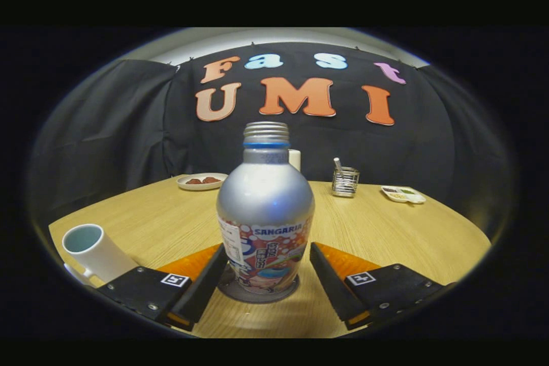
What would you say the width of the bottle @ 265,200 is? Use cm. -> 5.3 centimetres
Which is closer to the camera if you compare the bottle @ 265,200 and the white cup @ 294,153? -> the bottle
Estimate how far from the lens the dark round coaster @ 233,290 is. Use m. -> 0.128 metres
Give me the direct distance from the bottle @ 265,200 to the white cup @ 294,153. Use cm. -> 37.9 centimetres
